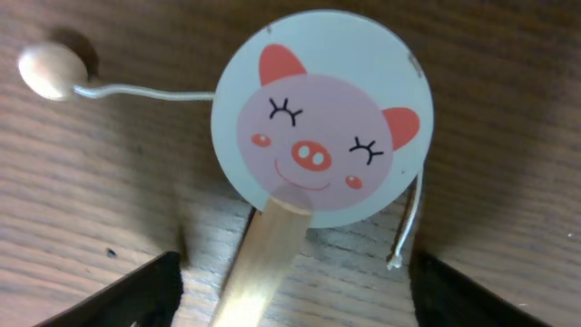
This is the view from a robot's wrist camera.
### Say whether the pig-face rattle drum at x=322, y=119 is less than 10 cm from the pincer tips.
Yes

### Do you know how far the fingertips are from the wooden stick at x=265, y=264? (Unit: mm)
19 mm

